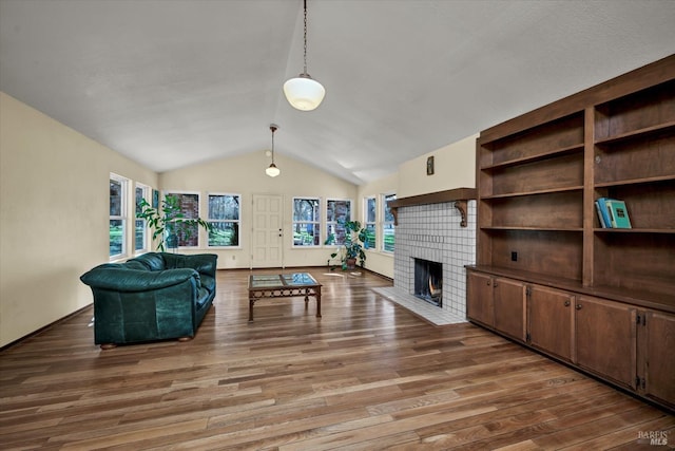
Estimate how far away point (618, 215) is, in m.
2.408
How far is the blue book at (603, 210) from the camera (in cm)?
243.0
